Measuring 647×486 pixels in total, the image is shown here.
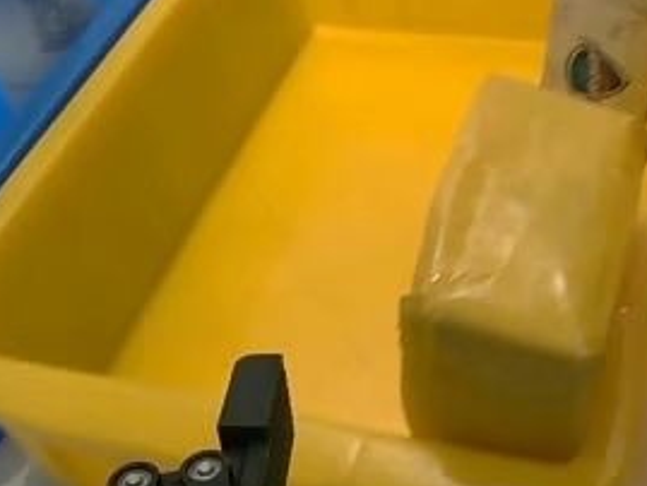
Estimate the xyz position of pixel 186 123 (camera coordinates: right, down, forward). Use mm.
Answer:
(-45, -40, 329)

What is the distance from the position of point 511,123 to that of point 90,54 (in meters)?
0.168

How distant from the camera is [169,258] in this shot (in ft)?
1.072

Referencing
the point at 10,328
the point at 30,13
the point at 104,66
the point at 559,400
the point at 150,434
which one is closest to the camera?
the point at 559,400

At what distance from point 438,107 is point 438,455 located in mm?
201

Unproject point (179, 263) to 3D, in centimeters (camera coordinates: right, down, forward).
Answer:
(-4.7, 0.7, 32.8)

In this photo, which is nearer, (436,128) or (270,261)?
(270,261)

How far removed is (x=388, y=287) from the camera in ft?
1.000

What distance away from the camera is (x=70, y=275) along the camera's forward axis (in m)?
0.282

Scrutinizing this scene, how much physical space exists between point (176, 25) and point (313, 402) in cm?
13.1

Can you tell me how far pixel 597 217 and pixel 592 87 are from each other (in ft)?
0.278

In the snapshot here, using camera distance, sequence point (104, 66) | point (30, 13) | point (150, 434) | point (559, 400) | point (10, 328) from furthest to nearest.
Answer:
point (30, 13) > point (104, 66) > point (10, 328) > point (150, 434) > point (559, 400)

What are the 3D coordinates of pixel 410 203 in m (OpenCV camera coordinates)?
(0.030, -0.014, 0.327)

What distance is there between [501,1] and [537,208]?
217 mm

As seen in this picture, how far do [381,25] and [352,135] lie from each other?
0.214 feet

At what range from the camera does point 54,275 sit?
276mm

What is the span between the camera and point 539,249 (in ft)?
0.537

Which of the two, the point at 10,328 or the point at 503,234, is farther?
the point at 10,328

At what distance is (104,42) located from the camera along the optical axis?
1.016 feet

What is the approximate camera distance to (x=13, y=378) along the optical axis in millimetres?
223

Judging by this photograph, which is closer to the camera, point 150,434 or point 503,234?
point 503,234

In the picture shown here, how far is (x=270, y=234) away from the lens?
32.9 centimetres

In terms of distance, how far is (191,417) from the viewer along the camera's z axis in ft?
0.669
